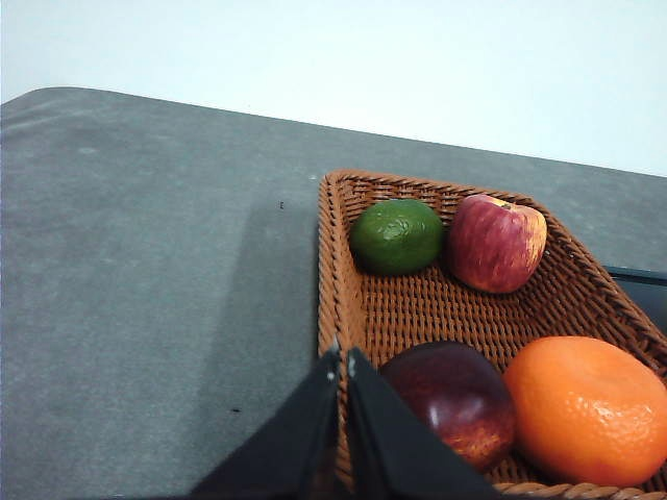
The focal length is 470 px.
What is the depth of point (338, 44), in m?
0.662
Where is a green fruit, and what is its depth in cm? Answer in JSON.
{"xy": [397, 233], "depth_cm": 33.9}
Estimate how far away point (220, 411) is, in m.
0.254
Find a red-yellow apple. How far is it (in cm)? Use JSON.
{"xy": [496, 240], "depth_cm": 33.6}
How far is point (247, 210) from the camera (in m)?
0.451
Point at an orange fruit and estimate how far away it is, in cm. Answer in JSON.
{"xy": [591, 406], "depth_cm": 21.0}
